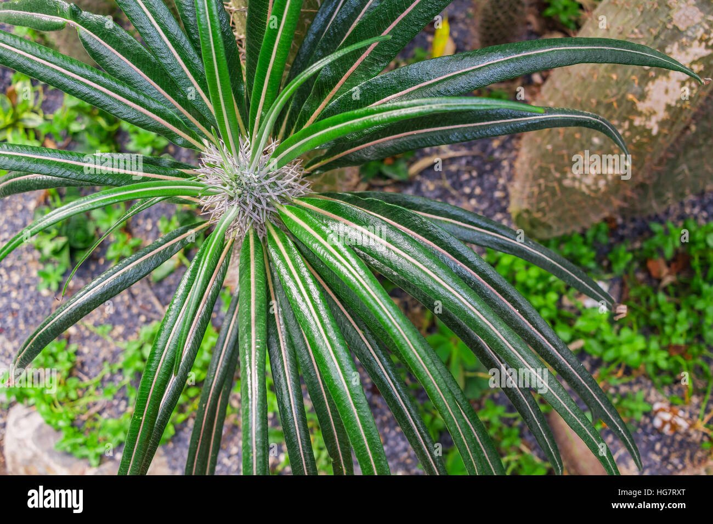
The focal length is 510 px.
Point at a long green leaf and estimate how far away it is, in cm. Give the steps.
Location: (494, 69)
Edge pixels: (323, 112), (696, 75)
Size in the image = √((696 - 323)² + (112 - 75)²) = 375 px
Actual size ≈ 24.0 cm
Distance from the camera = focal length · actual size / size in the image = 510 · 24.0 / 375 = 32.6 cm
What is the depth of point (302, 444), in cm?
36.8
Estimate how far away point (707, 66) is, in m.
0.413
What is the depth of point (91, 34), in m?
0.344
